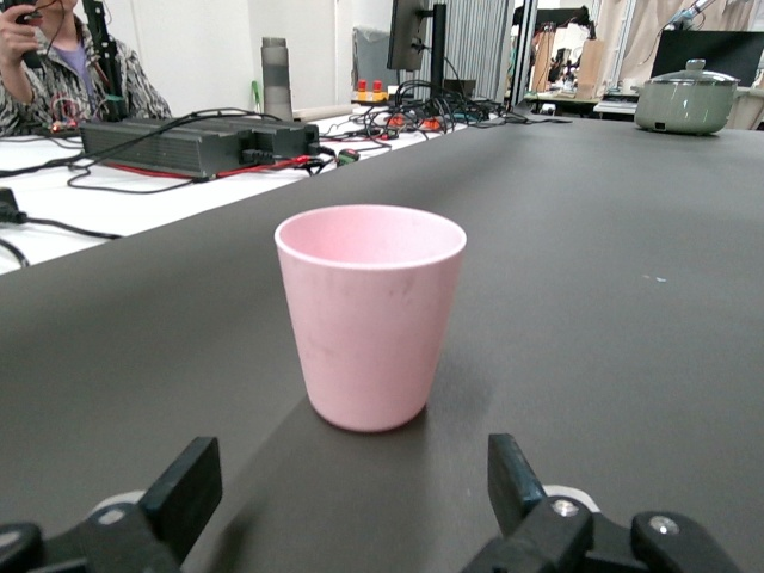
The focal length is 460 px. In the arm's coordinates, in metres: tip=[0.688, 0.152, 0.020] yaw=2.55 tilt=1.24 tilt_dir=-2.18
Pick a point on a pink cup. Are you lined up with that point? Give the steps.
Pink cup: pixel (370, 271)
Going straight down, the gripper lands at: (357, 493)
Gap right in the picture ≈ 0.004 m
Gap up in the picture ≈ 0.019 m
Picture right, in the arm's axes = (cos(yaw), sin(yaw)) = (cos(2.55), sin(2.55)) = (-0.830, 0.558)
Picture up, in the arm's axes = (-sin(yaw), cos(yaw)) = (-0.558, -0.830)
Move = gap right * picture right + gap up * picture up = 0.004 * (-0.830, 0.558) + 0.019 * (-0.558, -0.830) = (-0.014, -0.014) m
New position = tip + move = (0.688, 0.152) + (-0.014, -0.014) = (0.674, 0.138) m
Distance to move = sqrt((-0.014)^2 + (-0.014)^2) = 0.01980 m
Lined up (within 0.02 m)? 0.01980 < 0.02, so yes
